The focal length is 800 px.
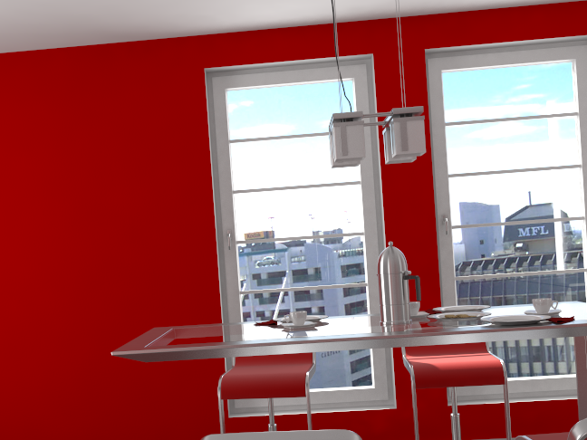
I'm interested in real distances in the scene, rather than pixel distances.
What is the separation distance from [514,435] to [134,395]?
2264mm

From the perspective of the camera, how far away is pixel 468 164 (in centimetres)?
495

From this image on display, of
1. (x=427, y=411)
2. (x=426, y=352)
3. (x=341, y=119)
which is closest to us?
(x=341, y=119)

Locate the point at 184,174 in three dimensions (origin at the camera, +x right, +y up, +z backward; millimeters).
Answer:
(-656, 274, -4811)

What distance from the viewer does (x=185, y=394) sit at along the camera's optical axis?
4.76 meters

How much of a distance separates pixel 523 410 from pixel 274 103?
2.35 meters

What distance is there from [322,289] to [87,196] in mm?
1540

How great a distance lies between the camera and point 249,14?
4.52 metres

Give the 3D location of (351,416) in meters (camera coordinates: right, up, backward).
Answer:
(0.34, -1.17, -4.76)

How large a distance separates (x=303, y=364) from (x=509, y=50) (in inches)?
95.5

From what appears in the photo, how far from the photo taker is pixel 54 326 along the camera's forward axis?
4773 mm

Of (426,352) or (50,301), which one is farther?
(50,301)

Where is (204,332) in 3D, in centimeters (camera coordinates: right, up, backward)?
(-33, -41, -291)

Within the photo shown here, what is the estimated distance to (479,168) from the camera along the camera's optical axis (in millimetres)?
4950

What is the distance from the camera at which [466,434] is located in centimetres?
477

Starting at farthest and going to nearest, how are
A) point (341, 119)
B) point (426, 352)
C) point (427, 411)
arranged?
point (427, 411) > point (426, 352) > point (341, 119)

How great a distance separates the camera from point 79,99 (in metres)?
4.83

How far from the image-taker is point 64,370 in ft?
15.6

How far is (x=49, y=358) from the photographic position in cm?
477

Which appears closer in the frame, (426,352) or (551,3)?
(426,352)

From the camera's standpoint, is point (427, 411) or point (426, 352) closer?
point (426, 352)

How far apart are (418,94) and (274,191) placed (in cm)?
102

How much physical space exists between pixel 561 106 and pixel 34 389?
11.8ft
